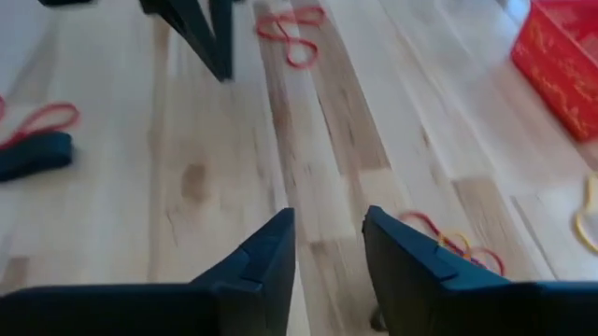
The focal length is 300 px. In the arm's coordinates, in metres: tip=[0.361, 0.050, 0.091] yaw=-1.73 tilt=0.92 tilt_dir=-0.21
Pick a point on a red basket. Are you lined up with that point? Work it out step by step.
Red basket: pixel (555, 49)
Spot straight below the gripper: (311, 279)
Offset right in the image ≈ 0.223 m
Offset up in the image ≈ 0.197 m
Image right, in the arm's axes = (cos(yaw), sin(yaw)) = (cos(-1.73), sin(-1.73)) = (-0.159, -0.987)
Image up, in the arm's axes = (-sin(yaw), cos(yaw)) = (0.987, -0.159)
Move = offset right · image right + offset up · image up = 0.223 · (-0.159, -0.987) + 0.197 · (0.987, -0.159) = (0.159, -0.251) m
Goal = tip + move = (0.361, 0.050) + (0.159, -0.251) = (0.520, -0.201) m
Distance to move = √(0.159² + (-0.251)²) = 0.297 m
Lined up (within 0.02 m)? 0.297 ≥ 0.02, so no
